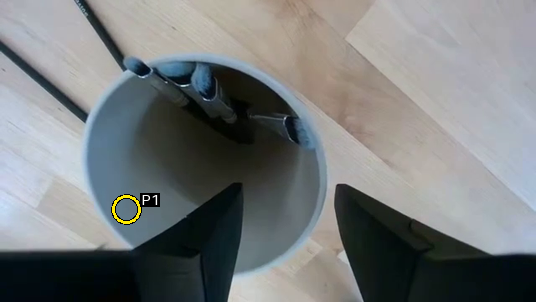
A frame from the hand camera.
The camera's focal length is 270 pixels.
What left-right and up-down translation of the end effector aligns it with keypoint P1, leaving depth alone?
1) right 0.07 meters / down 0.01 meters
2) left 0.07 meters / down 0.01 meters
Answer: 2
